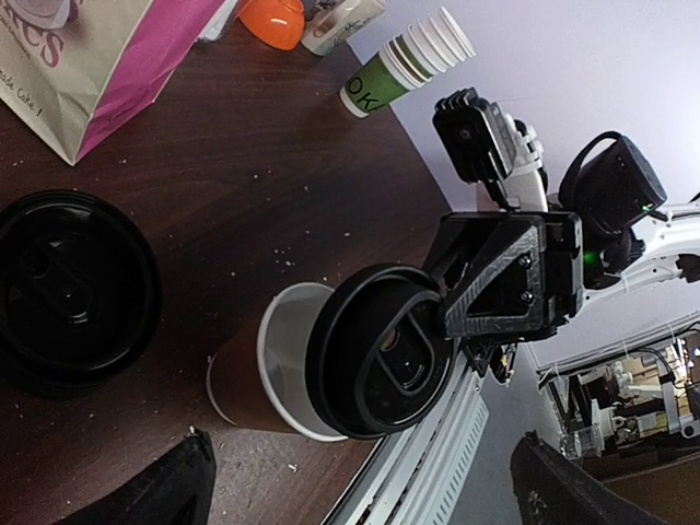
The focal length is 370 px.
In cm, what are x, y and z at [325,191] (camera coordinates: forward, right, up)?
(40.9, -4.0, 9.2)

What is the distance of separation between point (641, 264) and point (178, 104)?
1.918 feet

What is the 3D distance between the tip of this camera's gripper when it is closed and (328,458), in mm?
208

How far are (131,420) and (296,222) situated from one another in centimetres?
23.6

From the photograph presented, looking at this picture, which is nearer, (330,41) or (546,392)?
(330,41)

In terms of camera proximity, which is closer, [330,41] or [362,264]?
[362,264]

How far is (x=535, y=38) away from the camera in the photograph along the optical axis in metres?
0.557

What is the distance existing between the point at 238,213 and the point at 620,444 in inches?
148.00

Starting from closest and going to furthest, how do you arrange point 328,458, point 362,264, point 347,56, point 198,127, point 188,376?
1. point 188,376
2. point 328,458
3. point 198,127
4. point 362,264
5. point 347,56

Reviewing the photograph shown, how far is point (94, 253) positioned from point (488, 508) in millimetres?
527

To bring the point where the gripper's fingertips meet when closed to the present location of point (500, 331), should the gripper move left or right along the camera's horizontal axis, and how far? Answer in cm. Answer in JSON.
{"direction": "right", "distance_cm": 7.4}

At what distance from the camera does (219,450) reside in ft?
0.693

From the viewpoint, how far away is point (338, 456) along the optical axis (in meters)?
0.282

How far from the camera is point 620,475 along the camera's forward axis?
7.176 ft

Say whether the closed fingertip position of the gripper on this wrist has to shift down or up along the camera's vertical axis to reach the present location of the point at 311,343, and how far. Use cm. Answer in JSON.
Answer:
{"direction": "up", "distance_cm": 2.4}

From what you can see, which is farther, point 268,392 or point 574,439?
point 574,439

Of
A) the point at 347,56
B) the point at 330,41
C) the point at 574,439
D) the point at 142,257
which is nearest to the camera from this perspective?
the point at 142,257

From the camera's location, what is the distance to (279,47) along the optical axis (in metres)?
0.455

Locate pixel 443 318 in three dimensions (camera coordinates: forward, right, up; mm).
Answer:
(163, 37, -21)

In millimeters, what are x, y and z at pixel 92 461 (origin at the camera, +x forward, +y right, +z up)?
(148, -149, -104)

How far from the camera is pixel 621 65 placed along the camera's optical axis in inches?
19.45

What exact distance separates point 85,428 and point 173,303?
4.06 inches

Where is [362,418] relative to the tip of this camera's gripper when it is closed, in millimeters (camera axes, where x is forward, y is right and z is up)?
(50, 0, -8)

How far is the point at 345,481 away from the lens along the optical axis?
0.275 m

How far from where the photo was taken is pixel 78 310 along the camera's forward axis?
13.2 centimetres

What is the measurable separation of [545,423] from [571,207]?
65.3 centimetres

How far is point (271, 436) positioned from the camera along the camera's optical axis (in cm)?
24.5
